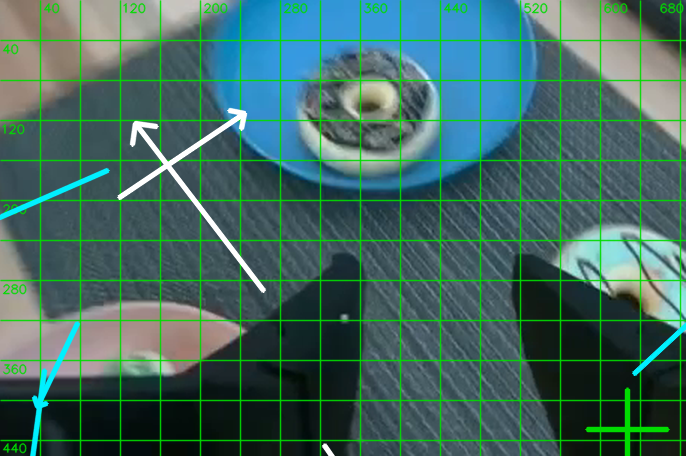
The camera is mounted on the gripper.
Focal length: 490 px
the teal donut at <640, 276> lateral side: right
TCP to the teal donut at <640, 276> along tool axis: 11.5cm
